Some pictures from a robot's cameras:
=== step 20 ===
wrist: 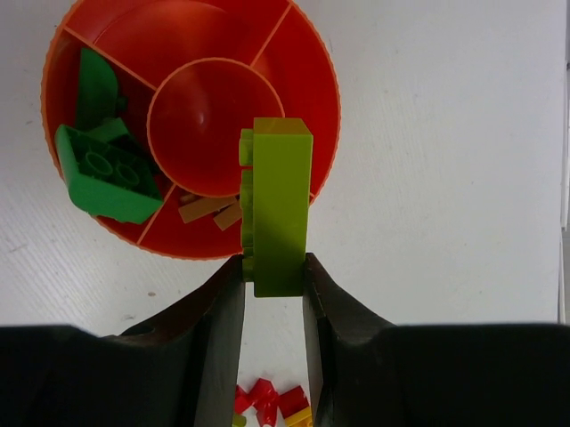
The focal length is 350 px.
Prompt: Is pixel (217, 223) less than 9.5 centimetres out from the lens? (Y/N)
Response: N.

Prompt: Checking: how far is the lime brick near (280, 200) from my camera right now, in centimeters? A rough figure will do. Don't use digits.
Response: Twelve centimetres.

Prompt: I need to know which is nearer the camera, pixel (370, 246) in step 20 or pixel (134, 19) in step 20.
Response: Pixel (134, 19) in step 20.

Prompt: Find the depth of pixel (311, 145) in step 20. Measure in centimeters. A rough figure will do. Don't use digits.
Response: Eleven centimetres.

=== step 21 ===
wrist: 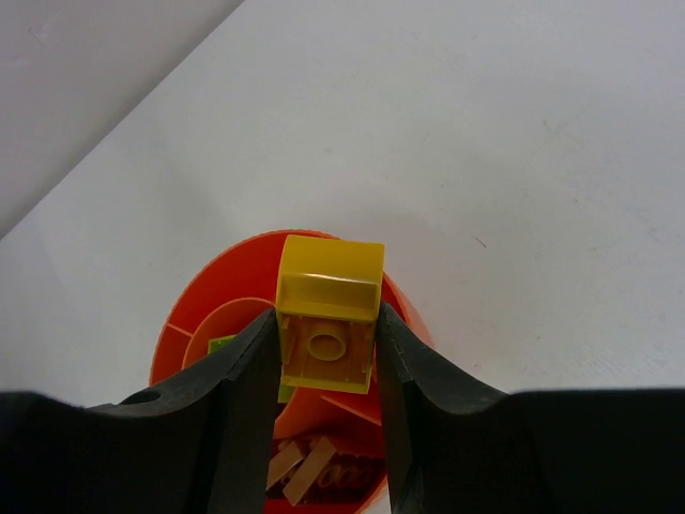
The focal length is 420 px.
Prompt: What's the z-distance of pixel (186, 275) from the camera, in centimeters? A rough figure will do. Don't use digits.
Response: Thirty-six centimetres.

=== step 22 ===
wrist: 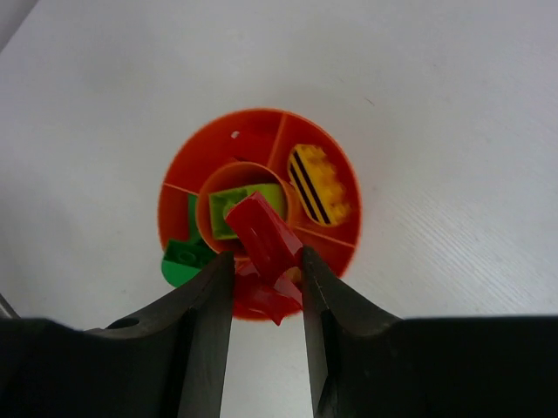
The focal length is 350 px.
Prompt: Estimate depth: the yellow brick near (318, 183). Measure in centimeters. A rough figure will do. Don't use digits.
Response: Twenty-four centimetres.

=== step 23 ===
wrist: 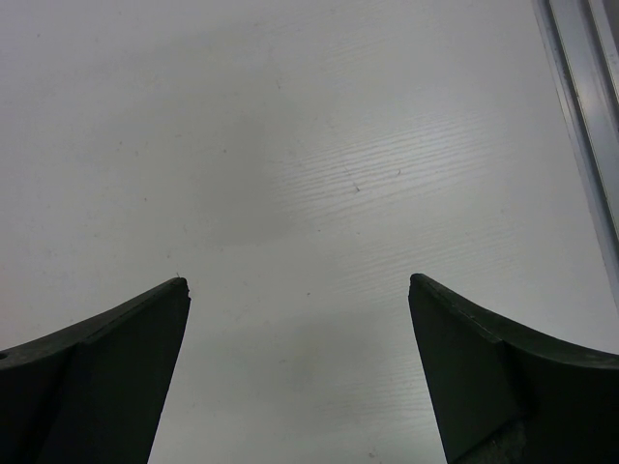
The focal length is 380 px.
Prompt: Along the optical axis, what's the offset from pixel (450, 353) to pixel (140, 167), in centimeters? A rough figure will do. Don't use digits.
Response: Twenty-five centimetres.

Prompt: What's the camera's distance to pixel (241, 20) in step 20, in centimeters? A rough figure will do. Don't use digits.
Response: Twenty-one centimetres.

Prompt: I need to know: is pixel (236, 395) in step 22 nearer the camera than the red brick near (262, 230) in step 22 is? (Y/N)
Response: N.

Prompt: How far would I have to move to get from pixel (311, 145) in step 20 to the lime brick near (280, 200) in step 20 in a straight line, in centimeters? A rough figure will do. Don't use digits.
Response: Two centimetres.

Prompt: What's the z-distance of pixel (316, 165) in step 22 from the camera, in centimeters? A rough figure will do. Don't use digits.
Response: Twenty-four centimetres.

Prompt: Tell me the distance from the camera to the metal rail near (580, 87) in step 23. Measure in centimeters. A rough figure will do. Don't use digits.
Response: Thirty-one centimetres.

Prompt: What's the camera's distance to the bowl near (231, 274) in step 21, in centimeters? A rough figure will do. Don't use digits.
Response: Twenty-four centimetres.

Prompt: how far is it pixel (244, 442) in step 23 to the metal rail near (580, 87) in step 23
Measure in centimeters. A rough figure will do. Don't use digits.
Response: Forty-two centimetres.

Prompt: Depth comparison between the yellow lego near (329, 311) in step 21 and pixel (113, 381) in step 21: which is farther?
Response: Pixel (113, 381) in step 21.

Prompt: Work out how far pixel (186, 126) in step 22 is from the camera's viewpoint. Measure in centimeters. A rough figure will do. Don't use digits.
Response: Thirty-six centimetres.

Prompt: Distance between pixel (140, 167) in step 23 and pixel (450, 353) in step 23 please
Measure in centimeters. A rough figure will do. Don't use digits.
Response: Thirty-three centimetres.

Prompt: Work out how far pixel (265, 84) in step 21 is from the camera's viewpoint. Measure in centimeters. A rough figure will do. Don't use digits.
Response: Forty-one centimetres.

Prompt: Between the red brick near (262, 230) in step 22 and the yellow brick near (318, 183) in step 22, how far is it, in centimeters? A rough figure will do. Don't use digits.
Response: Eleven centimetres.

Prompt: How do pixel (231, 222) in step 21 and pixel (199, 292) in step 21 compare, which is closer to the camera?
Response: Pixel (199, 292) in step 21.

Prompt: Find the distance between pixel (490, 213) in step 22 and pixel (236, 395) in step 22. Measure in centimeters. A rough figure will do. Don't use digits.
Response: Twenty-eight centimetres.

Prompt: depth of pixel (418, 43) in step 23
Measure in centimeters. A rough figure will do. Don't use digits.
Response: Thirty-two centimetres.

